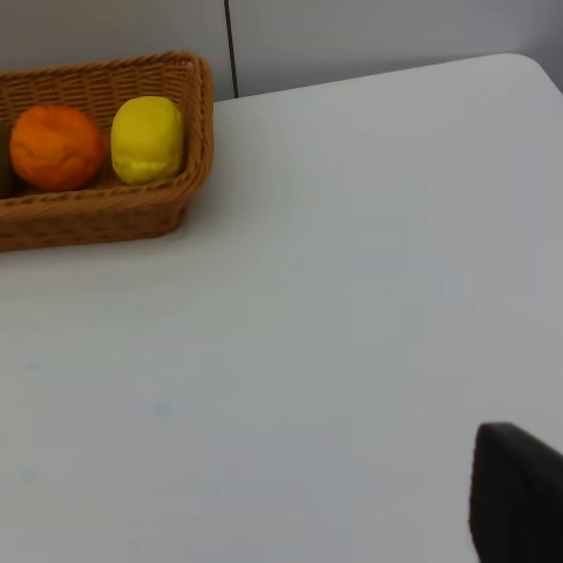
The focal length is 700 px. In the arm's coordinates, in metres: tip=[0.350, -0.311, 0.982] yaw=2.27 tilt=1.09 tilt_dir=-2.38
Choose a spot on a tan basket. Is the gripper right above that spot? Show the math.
Tan basket: pixel (27, 216)
Where the gripper would land: below the picture
Error right in the picture ≈ -0.154 m
Error up in the picture ≈ 0.308 m
Picture right, in the arm's axes = (cos(yaw), sin(yaw)) = (cos(2.27), sin(2.27)) = (-0.644, 0.765)
Picture up, in the arm's axes = (-sin(yaw), cos(yaw)) = (-0.765, -0.644)
Move = error right · picture right + error up · picture up = -0.154 · (-0.644, 0.765) + 0.308 · (-0.765, -0.644) = (-0.136, -0.316) m
Target = tip + move = (0.350, -0.311) + (-0.136, -0.316) = (0.214, -0.627) m
Distance to move = √((-0.136)² + (-0.316)²) = 0.344 m
Lined up (within 0.02 m)? 0.344 ≥ 0.02, so no
